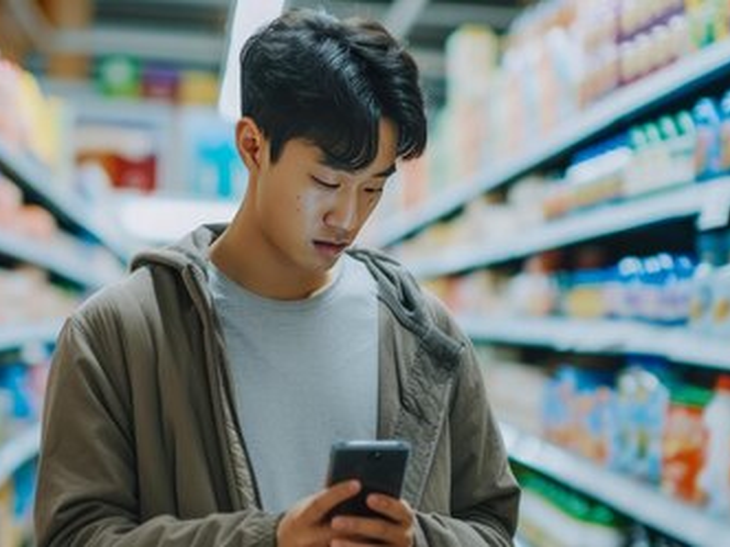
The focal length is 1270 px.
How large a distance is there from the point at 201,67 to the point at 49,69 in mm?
1012

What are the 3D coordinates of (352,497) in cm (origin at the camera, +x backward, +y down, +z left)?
(-128, 23, 1)

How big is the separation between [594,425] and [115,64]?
5554mm

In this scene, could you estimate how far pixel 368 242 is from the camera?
7.90 meters

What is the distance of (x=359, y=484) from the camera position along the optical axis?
1.26 metres

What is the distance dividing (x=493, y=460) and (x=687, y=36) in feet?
5.31

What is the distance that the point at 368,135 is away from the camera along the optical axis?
1.47 meters

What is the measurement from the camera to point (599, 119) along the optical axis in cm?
347

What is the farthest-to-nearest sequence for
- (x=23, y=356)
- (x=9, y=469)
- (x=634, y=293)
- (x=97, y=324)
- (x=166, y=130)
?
(x=166, y=130)
(x=23, y=356)
(x=9, y=469)
(x=634, y=293)
(x=97, y=324)

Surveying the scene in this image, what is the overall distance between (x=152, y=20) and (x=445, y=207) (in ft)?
8.88

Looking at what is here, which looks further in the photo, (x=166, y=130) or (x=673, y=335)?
(x=166, y=130)

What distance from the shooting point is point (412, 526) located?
4.36 feet

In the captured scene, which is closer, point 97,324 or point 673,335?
point 97,324

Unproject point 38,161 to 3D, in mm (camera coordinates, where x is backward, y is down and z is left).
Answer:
(-5164, -464, 1350)

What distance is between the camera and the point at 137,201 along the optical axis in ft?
27.4

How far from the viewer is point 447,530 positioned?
1430 mm

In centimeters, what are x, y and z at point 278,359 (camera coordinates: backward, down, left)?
(-155, 11, 11)

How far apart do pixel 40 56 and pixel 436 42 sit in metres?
2.48

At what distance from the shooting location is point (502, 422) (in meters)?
4.77

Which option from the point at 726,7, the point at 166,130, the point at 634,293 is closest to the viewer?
the point at 726,7

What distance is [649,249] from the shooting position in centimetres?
410

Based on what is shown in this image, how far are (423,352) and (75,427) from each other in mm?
446

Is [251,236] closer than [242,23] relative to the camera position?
Yes
